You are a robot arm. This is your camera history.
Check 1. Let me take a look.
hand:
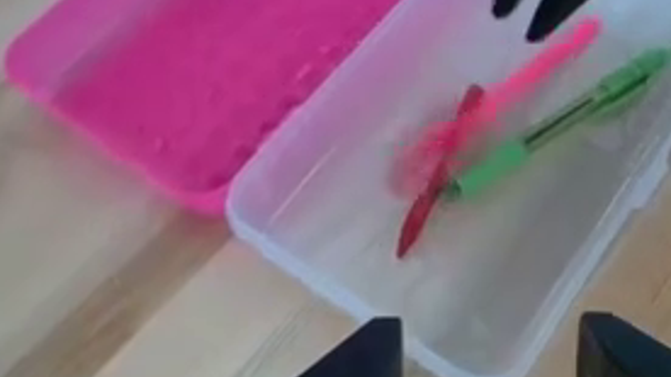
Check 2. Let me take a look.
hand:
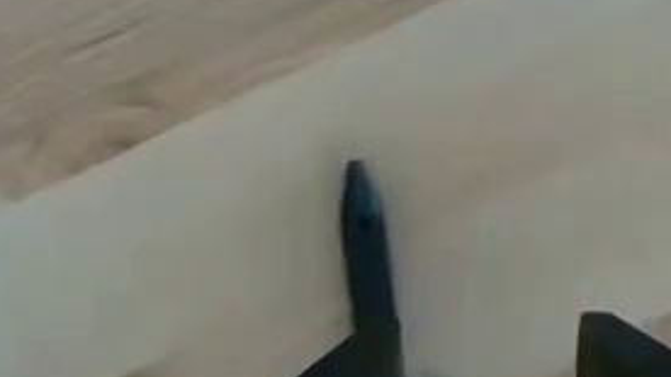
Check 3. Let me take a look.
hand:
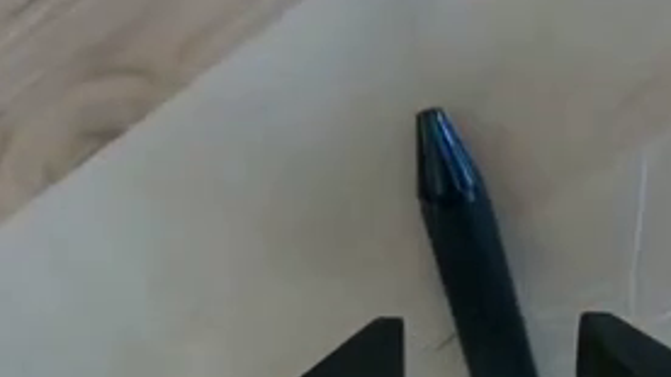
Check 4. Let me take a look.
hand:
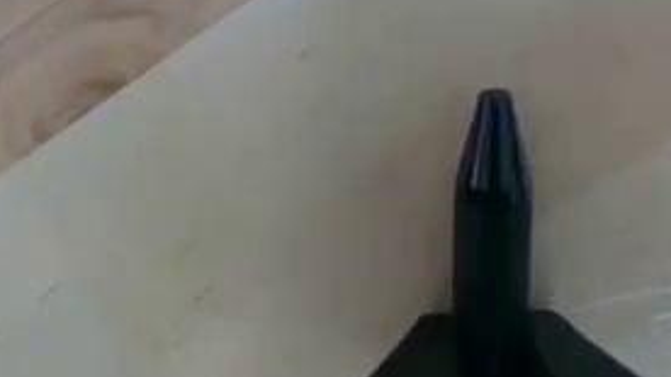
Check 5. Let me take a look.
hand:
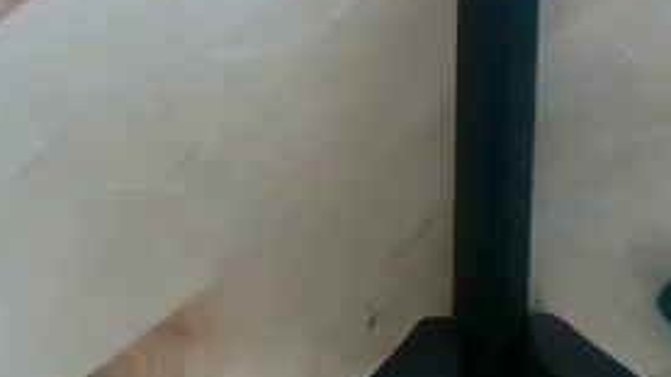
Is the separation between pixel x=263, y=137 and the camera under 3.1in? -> no
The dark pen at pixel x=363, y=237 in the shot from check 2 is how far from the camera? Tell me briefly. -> 6.6in.
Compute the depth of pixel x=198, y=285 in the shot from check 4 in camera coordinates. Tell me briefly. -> 4.2in or so.
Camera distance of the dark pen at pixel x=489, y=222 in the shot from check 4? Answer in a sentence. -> I'd say 3.7in.
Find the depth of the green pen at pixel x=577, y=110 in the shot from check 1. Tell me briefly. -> About 13.5in.
